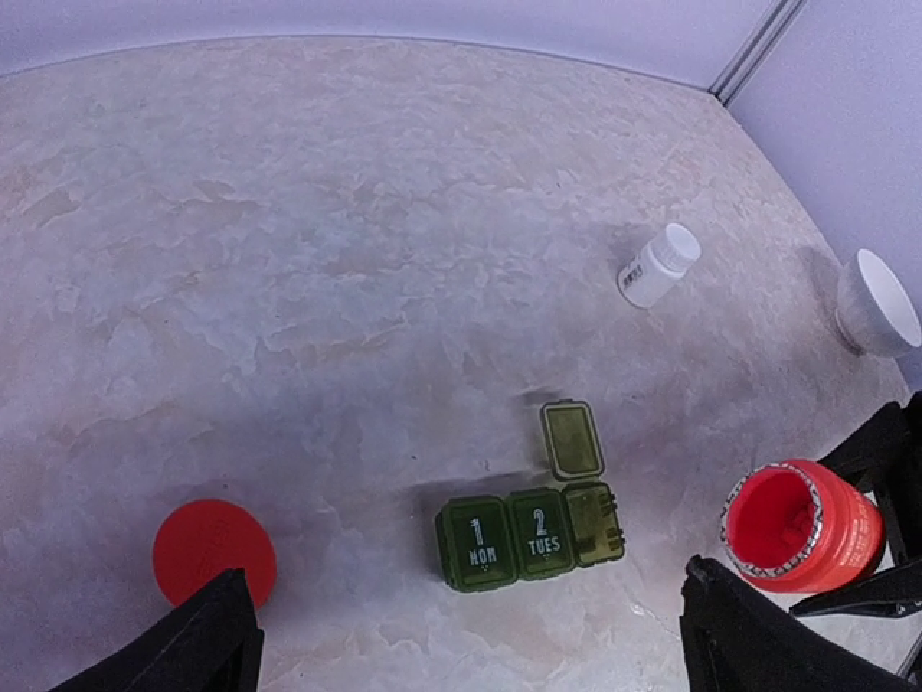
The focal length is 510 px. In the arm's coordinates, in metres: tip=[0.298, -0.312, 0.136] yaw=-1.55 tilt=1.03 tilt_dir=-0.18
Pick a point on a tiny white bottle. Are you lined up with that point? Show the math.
Tiny white bottle: at (659, 265)
Spot straight below the gripper: (375, 612)
Gap right in the picture ≈ 0.158 m
Gap up in the picture ≈ 0.196 m
Picture right, in the arm's axes = (cos(yaw), sin(yaw)) = (cos(-1.55), sin(-1.55)) = (0.021, -1.000)
Picture up, in the arm's axes = (-sin(yaw), cos(yaw)) = (1.000, 0.021)
Move = gap right * picture right + gap up * picture up = 0.158 * (0.021, -1.000) + 0.196 * (1.000, 0.021) = (0.199, -0.154) m
Goal = tip + move = (0.298, -0.312) + (0.199, -0.154) = (0.497, -0.466) m
Length of the move = sqrt(0.199^2 + (-0.154)^2) = 0.252 m
Lined up (within 0.02 m)? 0.252 >= 0.02, so no
